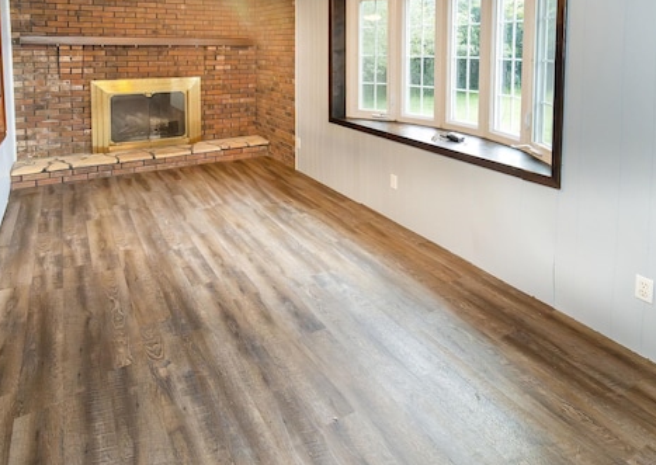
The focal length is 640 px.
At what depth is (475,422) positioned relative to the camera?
2.48 m

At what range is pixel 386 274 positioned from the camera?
4.08 m

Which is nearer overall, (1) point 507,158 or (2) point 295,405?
(2) point 295,405

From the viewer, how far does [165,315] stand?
3497mm

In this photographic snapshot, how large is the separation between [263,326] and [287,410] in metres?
0.83

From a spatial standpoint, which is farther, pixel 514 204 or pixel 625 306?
pixel 514 204

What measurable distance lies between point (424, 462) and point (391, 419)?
11.7 inches

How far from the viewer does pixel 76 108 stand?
695 centimetres

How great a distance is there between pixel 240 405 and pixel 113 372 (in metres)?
0.66

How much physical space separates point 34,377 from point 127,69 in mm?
4991

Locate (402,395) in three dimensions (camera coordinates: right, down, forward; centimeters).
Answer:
(31, 69, 267)

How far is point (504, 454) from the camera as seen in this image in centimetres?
227

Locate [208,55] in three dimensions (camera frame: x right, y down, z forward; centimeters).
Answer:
(-140, -208, 756)

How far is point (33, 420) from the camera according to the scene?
251 cm

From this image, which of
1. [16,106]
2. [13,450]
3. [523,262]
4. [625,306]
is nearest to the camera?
[13,450]

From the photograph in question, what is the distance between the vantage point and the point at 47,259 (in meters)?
4.39

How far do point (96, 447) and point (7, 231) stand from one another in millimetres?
3237

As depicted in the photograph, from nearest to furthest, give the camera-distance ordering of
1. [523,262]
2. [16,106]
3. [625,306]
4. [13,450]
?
1. [13,450]
2. [625,306]
3. [523,262]
4. [16,106]

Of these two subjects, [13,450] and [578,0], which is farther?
[578,0]

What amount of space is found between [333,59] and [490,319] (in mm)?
3410

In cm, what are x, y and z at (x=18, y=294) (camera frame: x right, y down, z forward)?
(-180, 36, 378)

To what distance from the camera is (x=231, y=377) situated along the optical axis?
9.31 ft

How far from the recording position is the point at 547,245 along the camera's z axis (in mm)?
3555
